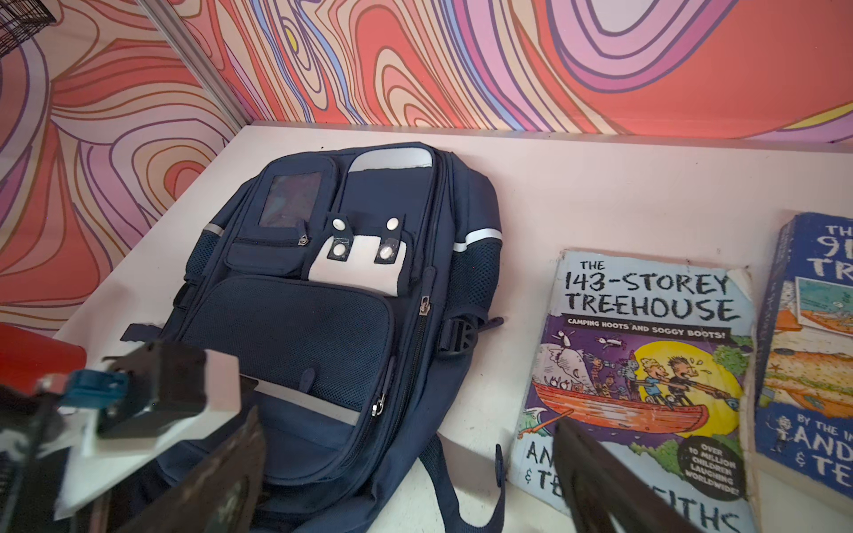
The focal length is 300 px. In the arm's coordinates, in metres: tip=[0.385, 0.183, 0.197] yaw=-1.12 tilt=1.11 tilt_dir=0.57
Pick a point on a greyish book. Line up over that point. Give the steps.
Greyish book: pixel (641, 351)
Spot straight below the gripper: (473, 475)
Gap right in the picture ≈ 0.144 m
Gap up in the picture ≈ 0.075 m
Picture right, in the arm's axes = (cos(yaw), sin(yaw)) = (cos(-1.12), sin(-1.12)) = (0.436, -0.900)
Picture up, in the arm's axes = (-sin(yaw), cos(yaw)) = (0.900, 0.436)
Move = gap right * picture right + gap up * picture up = 0.144 * (0.436, -0.900) + 0.075 * (0.900, 0.436) = (0.130, -0.097) m
Goal = tip + move = (0.385, 0.183) + (0.130, -0.097) = (0.515, 0.086) m
Distance to move = sqrt(0.130^2 + (-0.097)^2) = 0.162 m
Lined up to begin with (within 0.02 m)? 0.162 >= 0.02, so no
